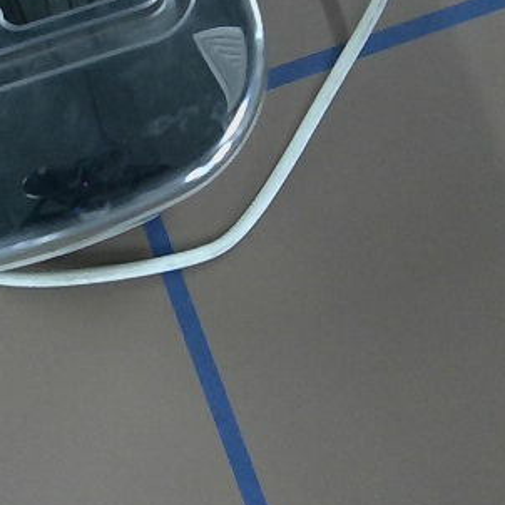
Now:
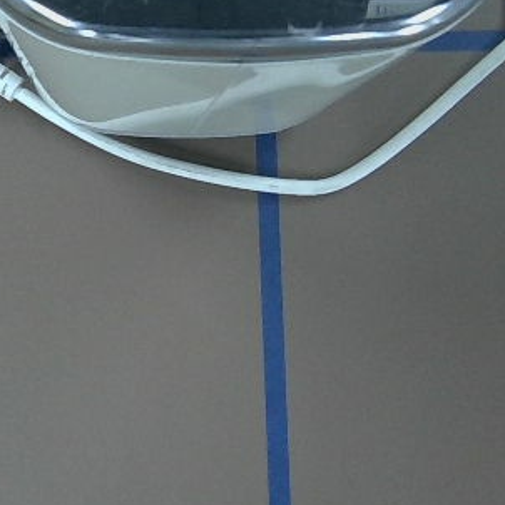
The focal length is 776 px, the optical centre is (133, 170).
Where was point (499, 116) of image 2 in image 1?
[358, 127]
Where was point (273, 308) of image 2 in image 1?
[208, 377]
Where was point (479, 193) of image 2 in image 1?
[362, 205]
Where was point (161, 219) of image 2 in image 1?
[77, 329]
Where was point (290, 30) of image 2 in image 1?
[81, 217]
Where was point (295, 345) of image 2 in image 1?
[239, 405]
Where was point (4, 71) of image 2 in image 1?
out of view
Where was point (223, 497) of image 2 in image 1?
out of view
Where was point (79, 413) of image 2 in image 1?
out of view
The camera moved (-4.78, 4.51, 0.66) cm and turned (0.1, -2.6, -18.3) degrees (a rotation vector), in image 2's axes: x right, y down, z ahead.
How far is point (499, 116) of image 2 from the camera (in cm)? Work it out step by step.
In image 1: (358, 127)
Lens distortion: small
Without the rotation = (358, 127) rotated by (-0.1, 2.6, 18.3) degrees = (398, 207)
Parallax in x = 398 - 499 = -101 px
Pixels from centre = 398 - 133 = 265 px
Depth = (focal length × move right - pixels from centre × move ahead) / parallax = (776 × (-4.78) - 265 × 0.66) / (-101) = (-3709.28 - 174.9) / (-101) = -3884.18 / (-101) = 38.5 cm
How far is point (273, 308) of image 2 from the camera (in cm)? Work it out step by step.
In image 1: (208, 377)
Lens distortion: small
Without the rotation = (208, 377) rotated by (-0.1, 2.6, 18.3) degrees = (174, 398)
Parallax in x = 174 - 273 = -99 px
Pixels from centre = 174 - 133 = 41 px
Depth = (focal length × move right - pixels from centre × move ahead) / parallax = (776 × (-4.78) - 41 × 0.66) / (-99) = (-3709.28 - 27.06) / (-99) = -3736.34 / (-99) = 37.7 cm
